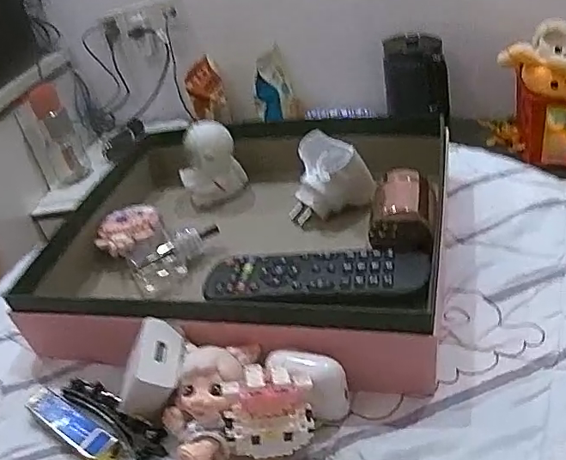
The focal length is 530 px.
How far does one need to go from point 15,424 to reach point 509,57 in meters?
1.029

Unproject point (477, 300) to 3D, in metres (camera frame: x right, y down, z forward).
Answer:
(0.124, 0.042, 0.320)

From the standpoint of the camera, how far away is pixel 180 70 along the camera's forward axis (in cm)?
134.5

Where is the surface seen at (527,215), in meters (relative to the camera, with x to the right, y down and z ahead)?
(0.187, -0.018, 0.380)

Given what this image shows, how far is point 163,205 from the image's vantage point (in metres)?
0.490

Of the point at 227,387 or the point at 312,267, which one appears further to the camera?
the point at 312,267

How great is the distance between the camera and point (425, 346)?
0.252 metres

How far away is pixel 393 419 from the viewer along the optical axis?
0.857ft

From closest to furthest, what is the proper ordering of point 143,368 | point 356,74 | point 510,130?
point 143,368
point 510,130
point 356,74

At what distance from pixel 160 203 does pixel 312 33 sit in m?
0.878

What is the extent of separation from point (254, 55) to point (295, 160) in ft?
2.951

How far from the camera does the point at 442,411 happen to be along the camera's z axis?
259mm

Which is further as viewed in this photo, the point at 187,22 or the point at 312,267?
the point at 187,22

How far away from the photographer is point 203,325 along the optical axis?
285 mm

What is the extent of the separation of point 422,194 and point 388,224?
0.035 m

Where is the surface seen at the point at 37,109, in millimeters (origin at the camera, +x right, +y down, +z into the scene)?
(-572, -309, 1142)

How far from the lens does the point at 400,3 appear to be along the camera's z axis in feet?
3.712

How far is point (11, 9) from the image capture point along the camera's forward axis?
3.855ft

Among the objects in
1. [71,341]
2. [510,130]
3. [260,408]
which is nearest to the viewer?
[260,408]

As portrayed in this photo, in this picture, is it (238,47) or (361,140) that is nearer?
(361,140)

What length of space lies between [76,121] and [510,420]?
1.406m

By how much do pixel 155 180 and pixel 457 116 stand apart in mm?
953

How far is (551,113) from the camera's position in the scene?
3.128 feet
